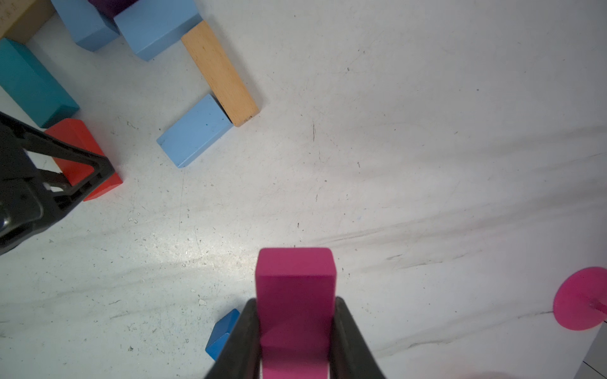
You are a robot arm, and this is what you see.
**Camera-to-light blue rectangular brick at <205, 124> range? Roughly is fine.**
Its depth is about 179 mm.

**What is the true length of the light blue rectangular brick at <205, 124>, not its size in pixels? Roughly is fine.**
About 59 mm.

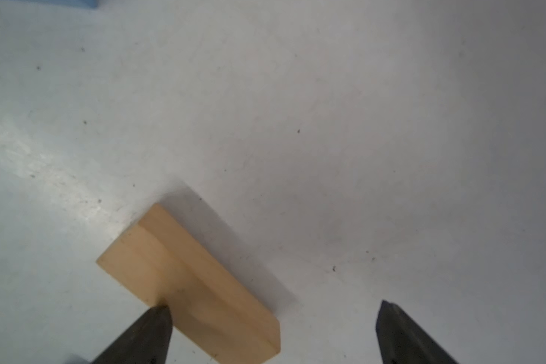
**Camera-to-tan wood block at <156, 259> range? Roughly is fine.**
Its depth is about 88 mm.

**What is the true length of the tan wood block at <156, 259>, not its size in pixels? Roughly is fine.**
About 74 mm.

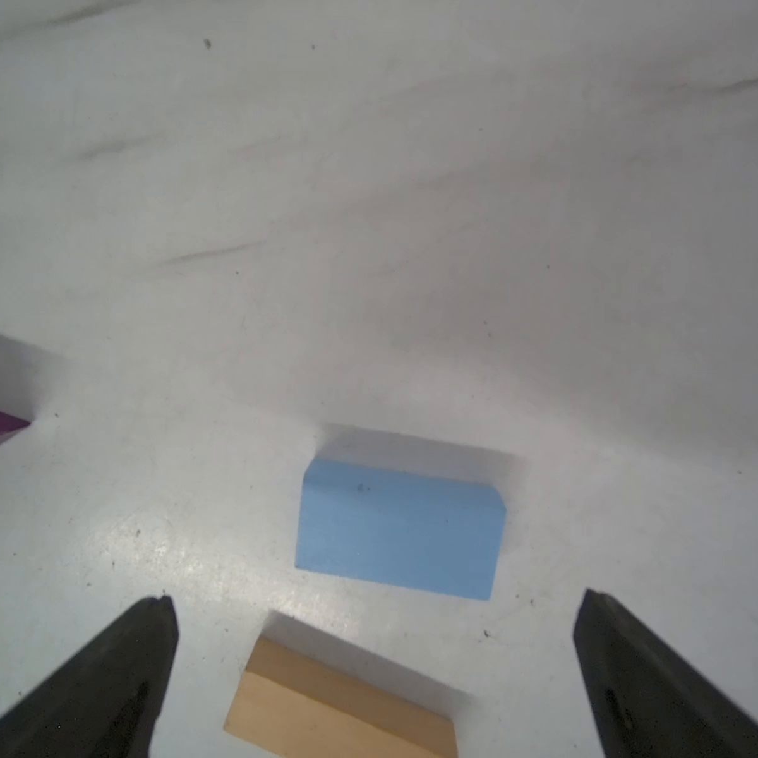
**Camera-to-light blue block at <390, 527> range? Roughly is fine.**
Its depth is about 125 mm.

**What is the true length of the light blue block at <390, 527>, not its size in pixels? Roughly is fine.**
About 59 mm.

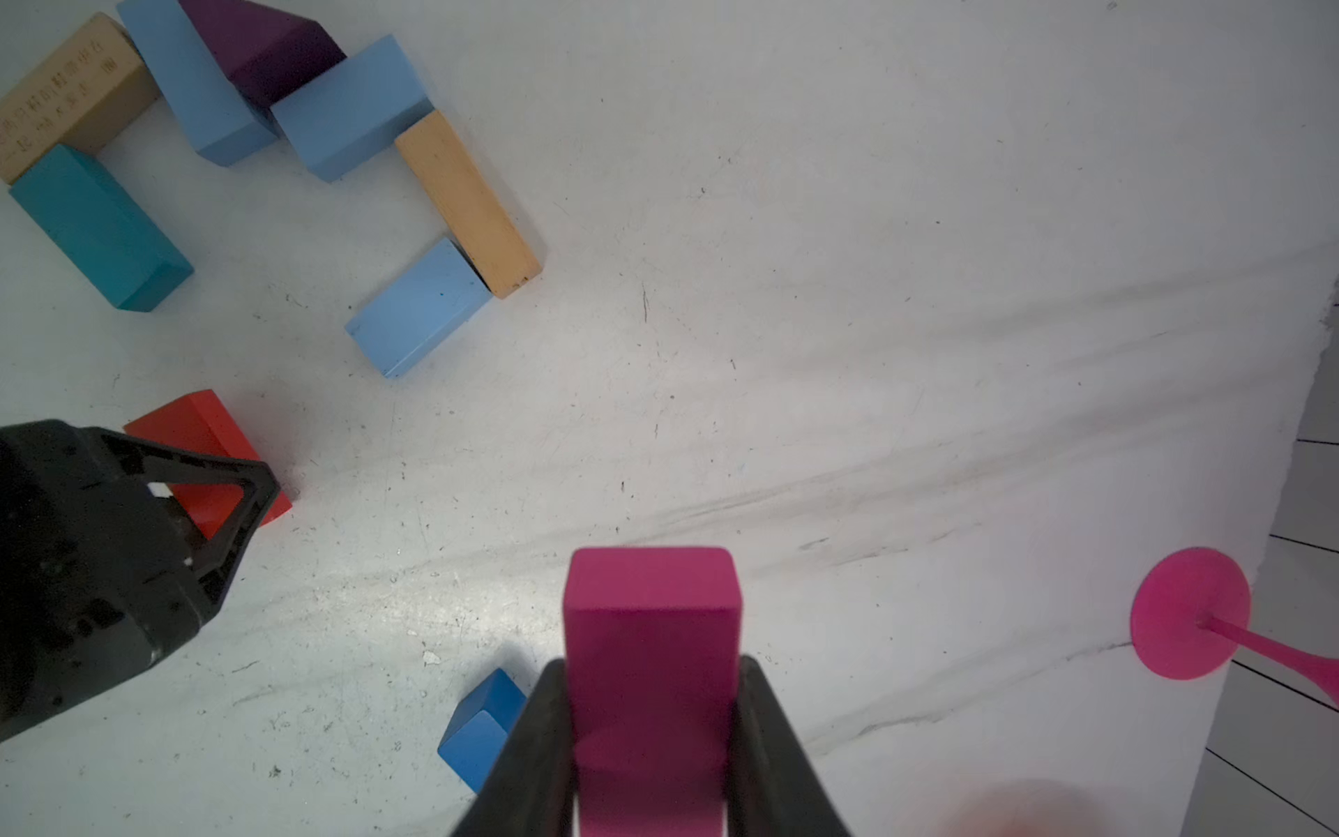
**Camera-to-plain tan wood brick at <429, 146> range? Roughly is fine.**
Its depth is about 205 mm.

